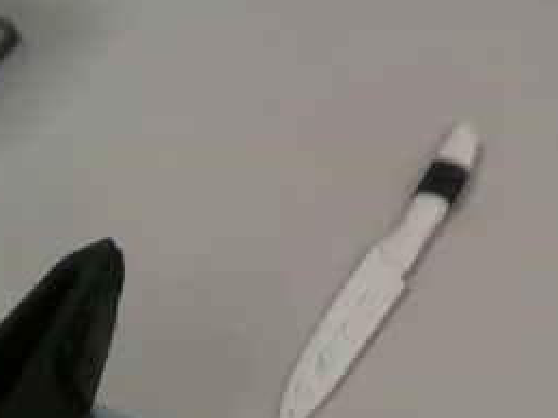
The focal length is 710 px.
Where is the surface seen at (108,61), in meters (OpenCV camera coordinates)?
(-0.111, -0.095, 0.486)

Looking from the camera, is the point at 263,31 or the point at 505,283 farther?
the point at 263,31

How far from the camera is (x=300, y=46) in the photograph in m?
0.454

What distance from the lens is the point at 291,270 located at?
1.236 ft

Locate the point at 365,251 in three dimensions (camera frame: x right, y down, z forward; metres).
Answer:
(0.046, 0.023, 0.372)

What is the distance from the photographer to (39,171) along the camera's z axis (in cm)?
45.3

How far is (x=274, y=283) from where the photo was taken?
0.375 m

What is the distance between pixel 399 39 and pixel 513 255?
0.160 metres

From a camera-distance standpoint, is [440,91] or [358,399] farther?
[440,91]

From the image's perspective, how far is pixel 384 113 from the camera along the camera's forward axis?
0.413 meters

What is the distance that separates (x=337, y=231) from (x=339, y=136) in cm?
6.2

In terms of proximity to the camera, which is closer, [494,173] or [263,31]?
[494,173]

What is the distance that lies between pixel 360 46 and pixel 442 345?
0.200 m

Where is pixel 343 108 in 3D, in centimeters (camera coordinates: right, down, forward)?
(3.9, -5.8, 42.2)

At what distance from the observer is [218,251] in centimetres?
39.3

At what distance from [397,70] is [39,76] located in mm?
240

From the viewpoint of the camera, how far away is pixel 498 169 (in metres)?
0.379

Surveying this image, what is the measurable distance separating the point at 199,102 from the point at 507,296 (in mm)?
224

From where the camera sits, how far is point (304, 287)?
37.0 cm

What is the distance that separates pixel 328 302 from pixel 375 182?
0.076m

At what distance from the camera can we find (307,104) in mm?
430
